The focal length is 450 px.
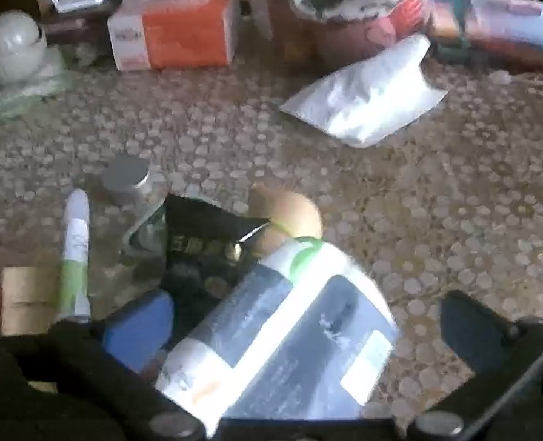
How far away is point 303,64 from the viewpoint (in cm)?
44.0

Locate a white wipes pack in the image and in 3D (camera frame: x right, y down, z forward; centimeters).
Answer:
(294, 345), at (0.9, 5.4, 19.0)

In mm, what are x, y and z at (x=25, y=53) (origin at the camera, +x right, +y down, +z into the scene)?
(-285, -183, 435)

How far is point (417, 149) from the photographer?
0.351 meters

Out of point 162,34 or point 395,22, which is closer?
point 395,22

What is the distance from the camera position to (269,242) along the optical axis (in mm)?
231

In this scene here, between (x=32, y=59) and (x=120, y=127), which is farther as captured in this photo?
(x=32, y=59)

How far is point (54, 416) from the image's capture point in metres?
0.057

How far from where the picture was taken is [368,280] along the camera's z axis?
21.4cm

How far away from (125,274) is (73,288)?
0.100 ft

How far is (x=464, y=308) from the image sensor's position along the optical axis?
4.43 inches

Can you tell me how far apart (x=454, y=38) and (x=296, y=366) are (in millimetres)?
396

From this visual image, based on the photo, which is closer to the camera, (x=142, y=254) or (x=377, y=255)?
(x=142, y=254)

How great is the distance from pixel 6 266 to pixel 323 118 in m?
0.280

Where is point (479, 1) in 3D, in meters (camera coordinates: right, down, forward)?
(0.246, -0.261, 0.454)

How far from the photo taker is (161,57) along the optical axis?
17.64 inches

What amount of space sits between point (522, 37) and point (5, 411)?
0.518m

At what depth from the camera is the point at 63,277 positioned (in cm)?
22.5
